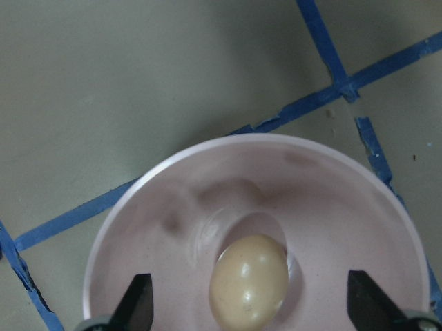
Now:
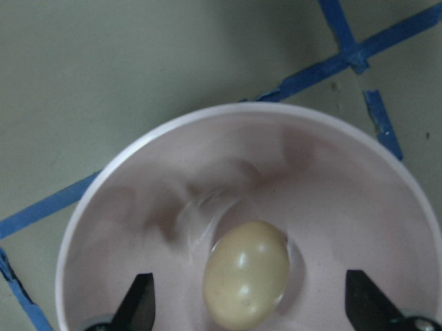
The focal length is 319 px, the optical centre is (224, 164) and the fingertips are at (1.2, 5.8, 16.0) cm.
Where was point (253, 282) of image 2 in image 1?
[254, 289]
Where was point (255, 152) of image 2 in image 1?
[257, 174]
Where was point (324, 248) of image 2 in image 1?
[322, 260]
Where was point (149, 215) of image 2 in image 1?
[161, 229]
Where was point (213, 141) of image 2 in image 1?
[220, 163]
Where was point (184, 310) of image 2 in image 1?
[192, 317]
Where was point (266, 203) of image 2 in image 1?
[267, 218]
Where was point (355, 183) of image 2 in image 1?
[347, 201]
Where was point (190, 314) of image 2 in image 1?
[197, 321]
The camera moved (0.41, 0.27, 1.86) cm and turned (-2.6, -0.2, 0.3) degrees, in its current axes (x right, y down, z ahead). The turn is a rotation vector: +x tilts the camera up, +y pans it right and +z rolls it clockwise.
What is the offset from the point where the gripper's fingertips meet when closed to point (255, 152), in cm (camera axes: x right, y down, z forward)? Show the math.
Same point in image 1: (257, 174)
Lens distortion: small
With the camera's turn undone = (257, 174) rotated by (2.6, 0.2, -0.3) degrees = (258, 159)
Parallax in y = 159 - 152 = 7 px, too small to triangulate
Depth: about 16.0 cm
Right of the camera = (x - centre x) * depth / focal length = (255 - 224) * 16.0 / 319 = 1.6 cm
Down from the camera = (y - centre y) * depth / focal length = (152 - 164) * 16.0 / 319 = -0.6 cm
Offset = (right, down, depth) - fingertips = (1.6, -0.6, 16.0) - (1.2, 5.8, 16.0) = (0.4, -6.4, 0.0) cm
Between the fingers? no
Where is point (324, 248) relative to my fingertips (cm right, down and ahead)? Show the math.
Same point in image 1: (322, 260)
Lens distortion: small
With the camera's turn undone = (322, 260) rotated by (2.6, 0.2, -0.3) degrees = (322, 244)
Parallax in y = 244 - 248 = -4 px, too small to triangulate
Depth: about 17.6 cm
Right of the camera = (x - centre x) * depth / focal length = (324 - 224) * 17.6 / 319 = 5.5 cm
Down from the camera = (y - centre y) * depth / focal length = (248 - 164) * 17.6 / 319 = 4.6 cm
Offset = (right, down, depth) - fingertips = (5.5, 4.6, 17.6) - (1.2, 5.8, 16.0) = (4.3, -1.2, 1.6) cm
Between the fingers? no
